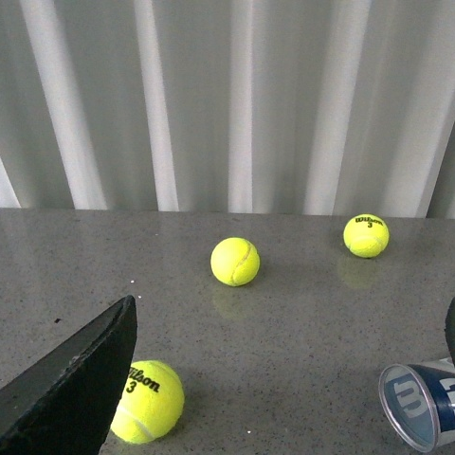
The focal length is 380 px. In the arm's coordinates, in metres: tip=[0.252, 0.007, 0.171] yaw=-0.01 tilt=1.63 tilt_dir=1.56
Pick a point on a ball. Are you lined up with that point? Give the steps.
Ball: pixel (154, 403)
Where the gripper would land, going straight down: below the picture
Error right in the picture ≈ -0.085 m
Error up in the picture ≈ 0.134 m
Picture right, in the arm's axes = (cos(yaw), sin(yaw)) = (cos(-0.01), sin(-0.01)) = (1.000, -0.010)
Picture up, in the arm's axes = (-sin(yaw), cos(yaw)) = (0.010, 1.000)
Move = error right × picture right + error up × picture up = -0.085 × (1.000, -0.010) + 0.134 × (0.010, 1.000) = (-0.084, 0.135) m
Goal = tip + move = (0.252, 0.007) + (-0.084, 0.135) = (0.168, 0.142) m
Distance to move = √((-0.084)² + 0.135²) = 0.159 m
Lined up (within 0.02 m)? 0.159 ≥ 0.02, so no
